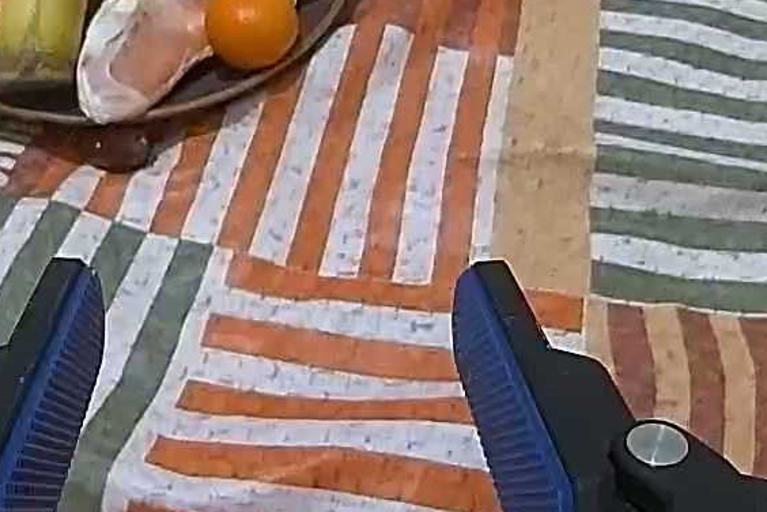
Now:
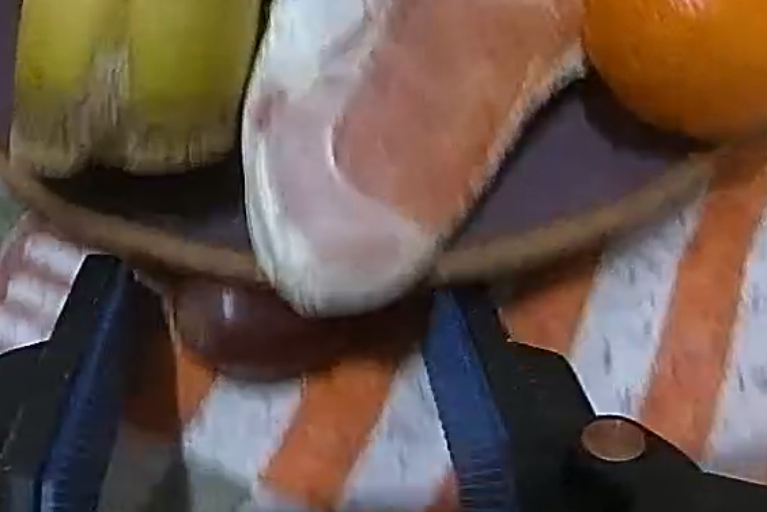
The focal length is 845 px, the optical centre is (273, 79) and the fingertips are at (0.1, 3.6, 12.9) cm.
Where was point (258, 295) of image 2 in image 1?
[84, 133]
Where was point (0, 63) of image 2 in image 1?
out of view
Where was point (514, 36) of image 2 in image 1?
[181, 40]
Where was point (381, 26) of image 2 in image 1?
[127, 34]
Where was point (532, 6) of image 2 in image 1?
[188, 31]
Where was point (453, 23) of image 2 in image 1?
[155, 35]
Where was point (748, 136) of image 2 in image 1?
[277, 70]
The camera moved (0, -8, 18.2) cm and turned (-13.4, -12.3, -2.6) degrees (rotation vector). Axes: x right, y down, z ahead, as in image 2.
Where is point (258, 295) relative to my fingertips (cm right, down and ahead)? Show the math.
Same point in image 1: (84, 133)
Lens distortion: small
Corrected for the turn = (84, 133) rotated by (13.4, 12.3, 2.6) degrees = (270, -70)
Disparity in y = -70 - 295 = -365 px
Pixels from centre = -70 - 79 = -149 px
Depth = (focal length × move down - pixels from centre × move ahead) / disparity = (845 × (-8) - (-149) × 18.2) / (-365) = (-6760 - (-2711.8)) / (-365) = -4048.2 / (-365) = 11.1 cm
Right of the camera = (x - centre x) × depth / focal length = (258 - 273) × 11.1 / 845 = -0.2 cm
Down from the camera = (y - centre y) × depth / focal length = (295 - 79) × 11.1 / 845 = 2.8 cm
From the fingertips = (right, down, depth) - fingertips = (-0.2, 2.8, 11.1) - (0.1, 3.6, 12.9) = (-0.3, -0.8, -1.8) cm
Between the fingers? maybe
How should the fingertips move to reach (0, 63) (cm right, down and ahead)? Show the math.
Same point in image 1: out of view, so can't triangulate
Depth ≈ 13.7 cm
Right of the camera ≈ -4.6 cm
Down from the camera ≈ -0.3 cm
From the fingertips = (right, down, depth) - fingertips = (-4.6, -0.3, 13.7) - (0.1, 3.6, 12.9) = (-4.7, -3.9, 0.8) cm
Between the fingers? no
